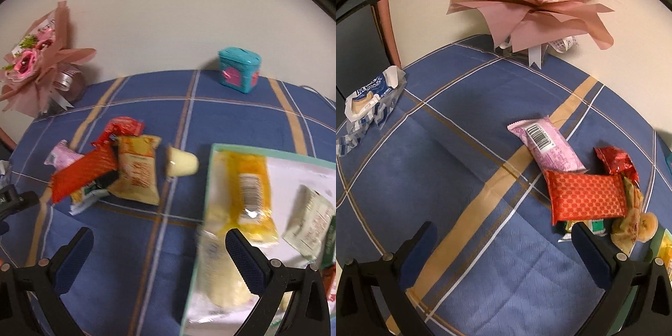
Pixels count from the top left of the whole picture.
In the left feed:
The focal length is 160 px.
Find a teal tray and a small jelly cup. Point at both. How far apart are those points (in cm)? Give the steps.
Teal tray: at (208, 186), depth: about 16.5 cm
Small jelly cup: at (182, 161), depth: about 19.0 cm
Gap across the image: about 3.8 cm
Depth gap = 19.0 - 16.5 = 2.5 cm
Distance = sqrt(gap across the image^2 + depth gap^2) = sqrt(3.8^2 + 2.5^2) = 4.5 cm
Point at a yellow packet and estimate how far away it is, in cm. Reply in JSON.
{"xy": [248, 189], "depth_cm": 13.5}
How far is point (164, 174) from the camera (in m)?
0.219
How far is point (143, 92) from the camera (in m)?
0.329
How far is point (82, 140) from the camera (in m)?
0.299
